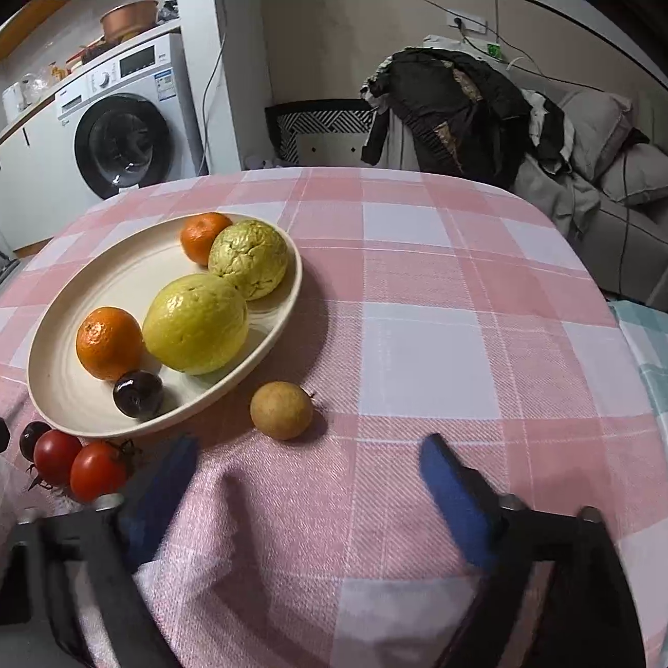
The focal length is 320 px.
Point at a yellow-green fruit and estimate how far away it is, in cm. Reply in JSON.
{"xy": [195, 328], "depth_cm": 12.9}
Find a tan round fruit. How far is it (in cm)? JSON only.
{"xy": [280, 407], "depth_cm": 12.4}
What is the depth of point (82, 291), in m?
0.207
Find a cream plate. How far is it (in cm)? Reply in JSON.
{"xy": [126, 277], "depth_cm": 22.6}
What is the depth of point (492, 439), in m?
0.127
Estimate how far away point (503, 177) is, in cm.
56.5
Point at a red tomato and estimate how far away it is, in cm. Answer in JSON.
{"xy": [97, 471], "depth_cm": 10.5}
